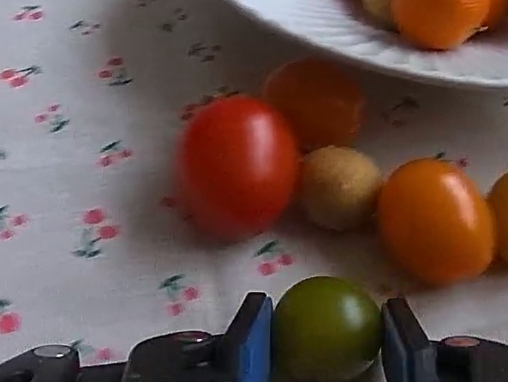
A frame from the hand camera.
Question: If the red tomato at x=237, y=152 were nudged slightly to the left in the image, would the gap between it and the small orange fruit at x=441, y=4 in the photo shrink?
A) yes B) no
Answer: B)

Question: If someone said the red tomato at x=237, y=152 is to the right of the small orange fruit at x=441, y=4 in this photo, would they be right?
A) no B) yes
Answer: A)

